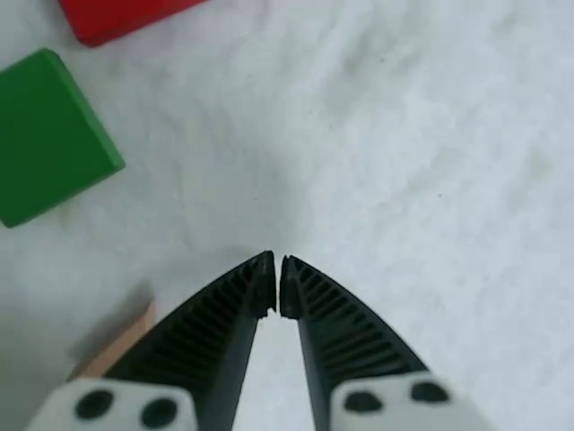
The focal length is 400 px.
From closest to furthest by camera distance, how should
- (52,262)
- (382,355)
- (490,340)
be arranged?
(382,355) → (52,262) → (490,340)

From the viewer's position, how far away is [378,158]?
0.127 meters

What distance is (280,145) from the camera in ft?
0.402

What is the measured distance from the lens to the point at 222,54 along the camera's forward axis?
11.7 centimetres

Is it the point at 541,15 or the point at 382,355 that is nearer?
the point at 382,355

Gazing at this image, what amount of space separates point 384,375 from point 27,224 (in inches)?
4.11

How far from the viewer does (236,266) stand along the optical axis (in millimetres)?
125

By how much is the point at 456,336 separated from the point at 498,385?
25 mm

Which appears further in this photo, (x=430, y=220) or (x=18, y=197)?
(x=430, y=220)

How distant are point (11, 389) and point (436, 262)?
0.450 ft

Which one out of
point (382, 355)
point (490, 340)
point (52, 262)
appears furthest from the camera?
point (490, 340)

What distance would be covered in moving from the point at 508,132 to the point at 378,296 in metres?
0.068

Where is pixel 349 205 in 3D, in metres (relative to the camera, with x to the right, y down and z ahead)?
(0.017, -0.003, 0.128)

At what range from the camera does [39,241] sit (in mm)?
116

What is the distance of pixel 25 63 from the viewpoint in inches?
3.96

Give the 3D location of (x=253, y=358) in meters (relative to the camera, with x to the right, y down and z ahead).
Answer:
(-0.014, 0.046, 0.130)

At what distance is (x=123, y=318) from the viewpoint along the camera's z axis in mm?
122

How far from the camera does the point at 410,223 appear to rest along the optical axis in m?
0.131

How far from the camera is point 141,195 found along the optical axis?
0.118 m

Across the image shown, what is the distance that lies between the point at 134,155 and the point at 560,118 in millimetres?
136

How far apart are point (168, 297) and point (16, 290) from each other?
0.043 m

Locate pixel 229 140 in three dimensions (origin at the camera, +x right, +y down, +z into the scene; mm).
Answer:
(-20, -22, 120)

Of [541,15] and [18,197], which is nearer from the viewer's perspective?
[18,197]
